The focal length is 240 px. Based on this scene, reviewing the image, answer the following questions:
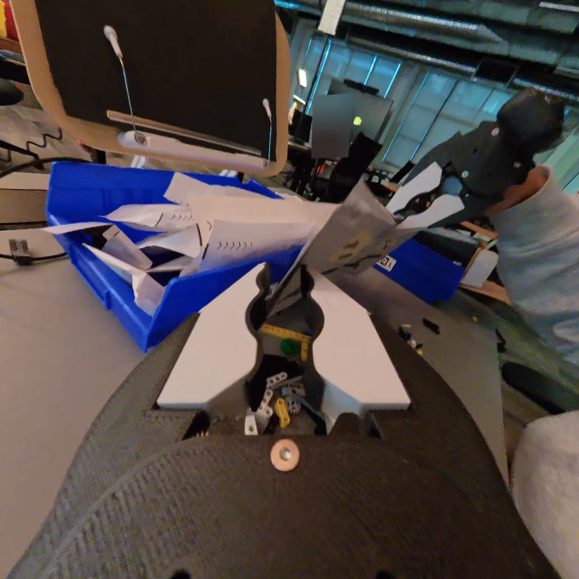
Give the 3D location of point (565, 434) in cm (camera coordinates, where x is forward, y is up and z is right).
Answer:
(26.4, -15.8, 30.0)

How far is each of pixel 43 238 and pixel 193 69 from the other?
0.912 ft

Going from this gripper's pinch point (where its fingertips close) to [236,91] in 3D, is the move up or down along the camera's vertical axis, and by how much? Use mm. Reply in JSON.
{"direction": "up", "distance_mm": 271}

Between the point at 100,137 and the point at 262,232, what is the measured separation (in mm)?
214

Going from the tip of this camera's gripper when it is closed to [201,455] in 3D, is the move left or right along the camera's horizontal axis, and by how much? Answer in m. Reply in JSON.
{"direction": "left", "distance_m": 0.018}

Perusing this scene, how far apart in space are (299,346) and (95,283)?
22.2 centimetres

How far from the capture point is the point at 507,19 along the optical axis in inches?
126.06

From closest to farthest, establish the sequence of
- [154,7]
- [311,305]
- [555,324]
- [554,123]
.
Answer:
[311,305], [554,123], [154,7], [555,324]

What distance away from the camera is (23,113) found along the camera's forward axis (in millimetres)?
2475

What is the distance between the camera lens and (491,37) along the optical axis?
11.826 ft

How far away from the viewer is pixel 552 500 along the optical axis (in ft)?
0.681

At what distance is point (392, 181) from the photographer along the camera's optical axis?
4091 millimetres

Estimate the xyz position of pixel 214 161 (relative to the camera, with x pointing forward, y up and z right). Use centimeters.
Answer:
(34.4, 18.1, -10.6)

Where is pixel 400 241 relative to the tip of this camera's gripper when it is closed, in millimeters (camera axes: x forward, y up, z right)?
(189, 53, 156)

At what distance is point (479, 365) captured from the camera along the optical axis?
41.2 centimetres

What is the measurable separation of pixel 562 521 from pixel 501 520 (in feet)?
0.890

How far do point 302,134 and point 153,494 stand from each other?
11.346 feet

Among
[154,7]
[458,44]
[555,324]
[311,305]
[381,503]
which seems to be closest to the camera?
[381,503]

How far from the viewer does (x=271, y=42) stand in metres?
0.379

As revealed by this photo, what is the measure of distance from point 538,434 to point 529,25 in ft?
17.593

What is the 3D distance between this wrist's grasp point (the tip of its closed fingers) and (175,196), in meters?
0.131

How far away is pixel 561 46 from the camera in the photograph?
3283mm

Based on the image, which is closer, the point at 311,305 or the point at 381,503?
the point at 381,503

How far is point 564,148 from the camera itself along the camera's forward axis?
4.587 m

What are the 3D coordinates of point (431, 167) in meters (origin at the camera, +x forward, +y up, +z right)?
(0.279, 0.140, 0.163)

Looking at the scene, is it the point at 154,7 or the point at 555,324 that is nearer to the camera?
the point at 154,7

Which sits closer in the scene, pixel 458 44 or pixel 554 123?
pixel 554 123
